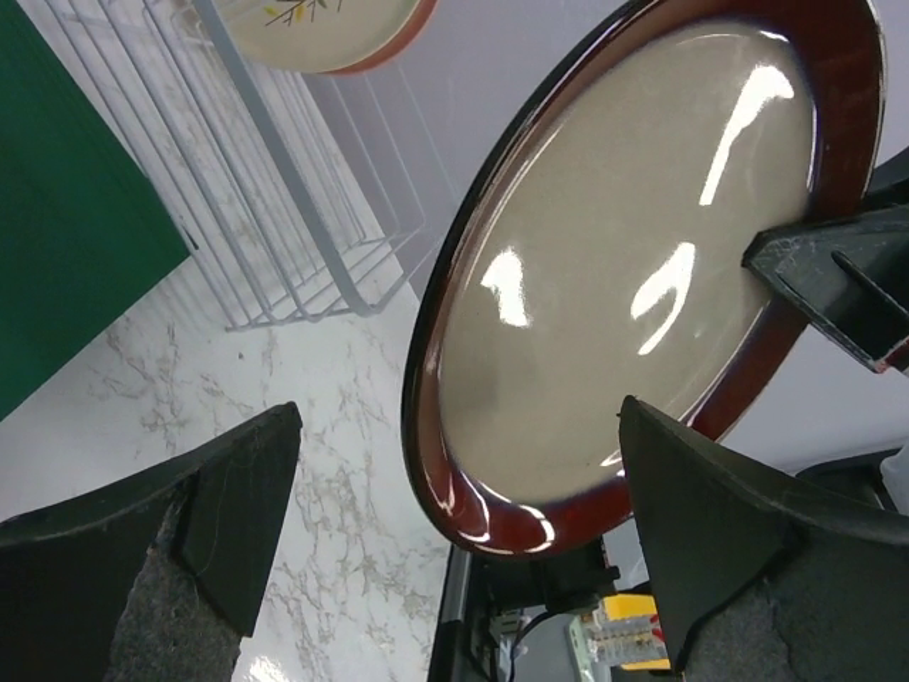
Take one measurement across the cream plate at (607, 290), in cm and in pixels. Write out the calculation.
Physical size ≈ 16.6 cm
Opposite edges: (481, 481), (777, 36)
Size in pixels = sqrt((777 - 481)^2 + (481 - 36)^2) = 534 px
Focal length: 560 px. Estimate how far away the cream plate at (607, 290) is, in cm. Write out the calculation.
Depth = focal length * physical size / size in pixels = 560 * 16.6 / 534 = 17.4 cm
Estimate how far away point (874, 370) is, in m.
0.23
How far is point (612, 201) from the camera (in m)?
0.17
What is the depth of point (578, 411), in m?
0.21
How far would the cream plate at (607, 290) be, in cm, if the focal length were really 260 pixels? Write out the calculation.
Depth = focal length * physical size / size in pixels = 260 * 16.6 / 534 = 8.1 cm
